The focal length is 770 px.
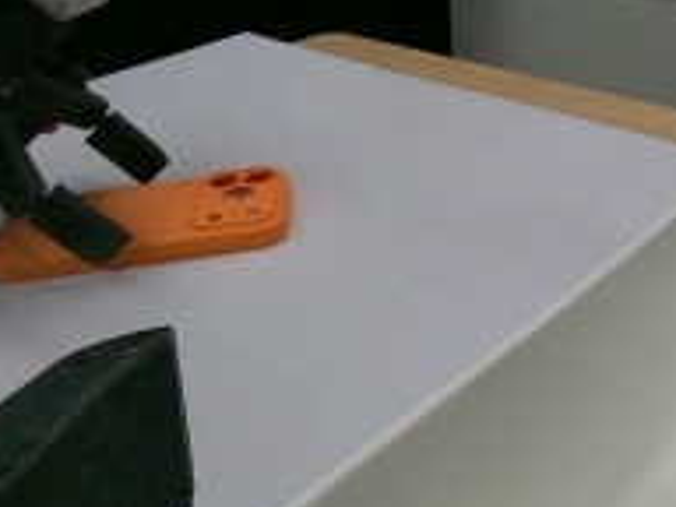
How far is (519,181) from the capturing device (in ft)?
1.398

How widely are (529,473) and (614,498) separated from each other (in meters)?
0.057

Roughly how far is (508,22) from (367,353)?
1620mm

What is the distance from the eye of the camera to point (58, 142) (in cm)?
57.8

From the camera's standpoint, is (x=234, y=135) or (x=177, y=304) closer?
(x=177, y=304)

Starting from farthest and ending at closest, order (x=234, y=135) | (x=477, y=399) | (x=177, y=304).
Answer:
(x=234, y=135) > (x=177, y=304) > (x=477, y=399)

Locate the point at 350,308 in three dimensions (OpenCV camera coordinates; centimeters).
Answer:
(0.7, 2.4, 34.7)

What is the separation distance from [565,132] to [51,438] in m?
0.450

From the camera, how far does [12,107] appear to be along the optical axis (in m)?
0.412

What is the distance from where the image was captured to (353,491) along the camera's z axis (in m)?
0.136

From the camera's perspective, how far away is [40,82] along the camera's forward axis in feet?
1.412

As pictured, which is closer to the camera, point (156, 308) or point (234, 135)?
point (156, 308)

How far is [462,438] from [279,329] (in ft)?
0.636

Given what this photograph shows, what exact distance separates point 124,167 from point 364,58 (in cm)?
31.1

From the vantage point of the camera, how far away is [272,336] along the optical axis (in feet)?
1.112

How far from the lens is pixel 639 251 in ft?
0.603

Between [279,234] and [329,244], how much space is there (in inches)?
1.06

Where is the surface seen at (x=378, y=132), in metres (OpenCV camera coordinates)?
(0.029, -0.081, 0.520)

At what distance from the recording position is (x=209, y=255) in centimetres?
40.9

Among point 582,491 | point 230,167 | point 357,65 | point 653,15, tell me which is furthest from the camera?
point 653,15

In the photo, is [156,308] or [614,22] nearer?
[156,308]

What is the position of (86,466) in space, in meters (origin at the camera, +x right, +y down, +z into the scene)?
(-0.023, 0.020, 0.075)

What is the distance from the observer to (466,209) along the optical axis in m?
0.409
